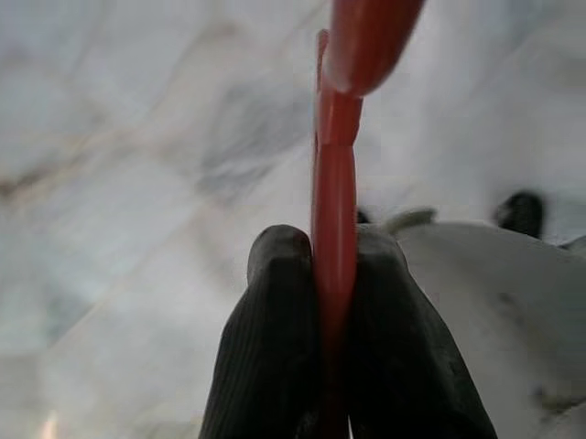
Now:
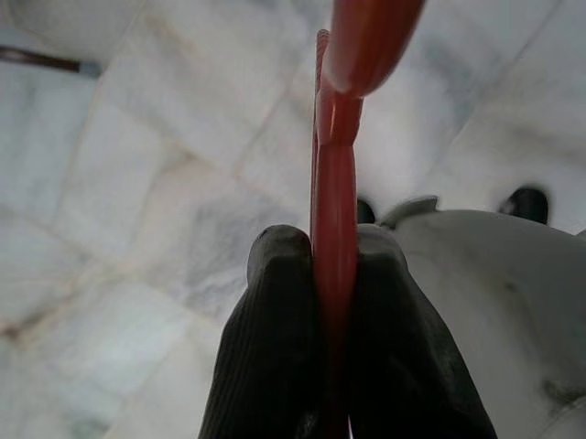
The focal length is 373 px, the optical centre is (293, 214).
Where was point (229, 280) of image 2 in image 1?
[247, 169]
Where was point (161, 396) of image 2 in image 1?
[151, 285]
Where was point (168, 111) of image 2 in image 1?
out of view
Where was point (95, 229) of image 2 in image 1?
[116, 91]
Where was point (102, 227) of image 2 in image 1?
[124, 90]
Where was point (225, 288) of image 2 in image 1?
[241, 178]
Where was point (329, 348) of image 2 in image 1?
on the gripper
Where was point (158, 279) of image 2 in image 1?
[174, 155]
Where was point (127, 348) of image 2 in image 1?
[125, 227]
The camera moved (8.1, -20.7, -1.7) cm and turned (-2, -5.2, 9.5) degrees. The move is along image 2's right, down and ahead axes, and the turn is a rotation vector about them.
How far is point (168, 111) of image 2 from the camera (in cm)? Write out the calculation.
Match in image 1: out of view, so can't triangulate
Estimated depth ≈ 61.9 cm
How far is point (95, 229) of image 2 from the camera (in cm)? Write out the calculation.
Match in image 1: (116, 91)
Lens distortion: small
Corrected for the turn = (116, 91) rotated by (2, 5.2, -9.5) degrees = (136, 109)
Parallax in y = 109 - 229 = -120 px
Pixels from centre = 109 - 214 = -105 px
Depth = (focal length × move down - pixels from centre × move ahead) / parallax = (373 × (-20.7) - (-105) × (-1.7)) / (-120) = (-7721.1 - 178.5) / (-120) = -7899.6 / (-120) = 65.8 cm
